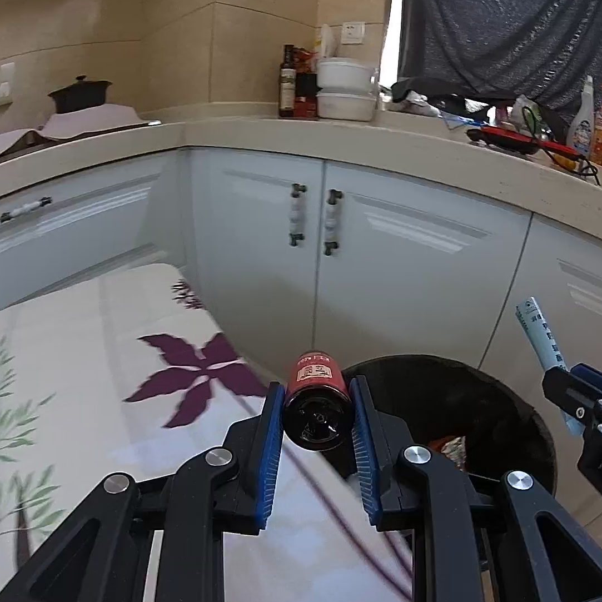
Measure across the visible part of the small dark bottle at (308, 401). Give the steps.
Actual size ≈ 2.1 cm
Opposite edges: (285, 401), (351, 401)
Size in the image = 351 - 285 = 66 px
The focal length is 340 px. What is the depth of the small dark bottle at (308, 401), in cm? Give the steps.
Distance = focal length · actual size / size in the image = 340 · 2.1 / 66 = 10.8 cm
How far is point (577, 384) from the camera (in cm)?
12.8
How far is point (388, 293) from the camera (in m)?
0.57
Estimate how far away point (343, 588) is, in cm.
13.2
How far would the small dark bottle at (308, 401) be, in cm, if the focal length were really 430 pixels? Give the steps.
Distance = focal length · actual size / size in the image = 430 · 2.1 / 66 = 13.7 cm
